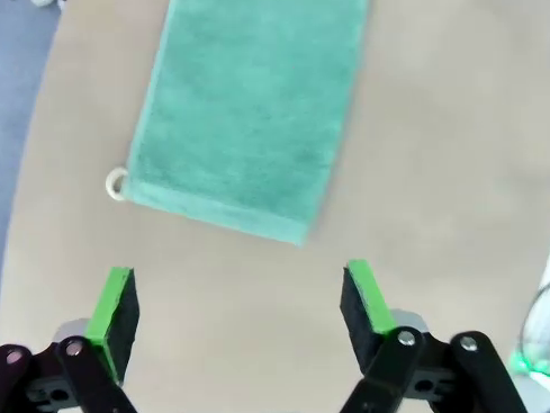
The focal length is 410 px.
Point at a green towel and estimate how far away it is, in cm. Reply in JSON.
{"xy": [236, 141], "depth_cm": 36.9}
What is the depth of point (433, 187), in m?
0.370
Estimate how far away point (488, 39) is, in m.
0.360
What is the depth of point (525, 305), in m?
0.376
